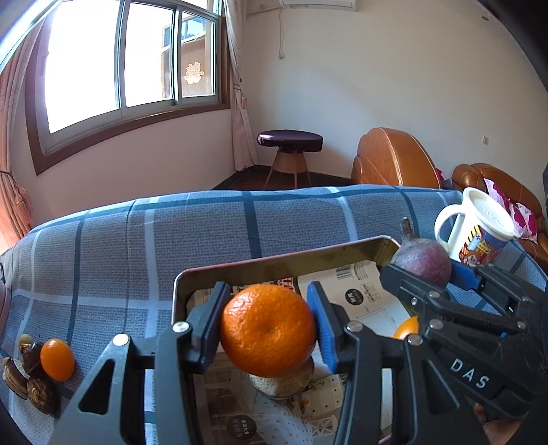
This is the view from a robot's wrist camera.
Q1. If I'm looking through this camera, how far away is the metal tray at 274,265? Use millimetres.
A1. roughly 169 millimetres

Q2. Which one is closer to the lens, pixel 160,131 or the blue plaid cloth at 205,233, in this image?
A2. the blue plaid cloth at 205,233

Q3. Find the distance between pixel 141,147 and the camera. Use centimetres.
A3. roughly 104.9 centimetres

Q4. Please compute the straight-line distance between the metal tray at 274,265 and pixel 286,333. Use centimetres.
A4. roughly 9.0 centimetres

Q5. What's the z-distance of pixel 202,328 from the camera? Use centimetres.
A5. roughly 7.5 centimetres

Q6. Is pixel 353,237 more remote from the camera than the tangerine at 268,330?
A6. yes

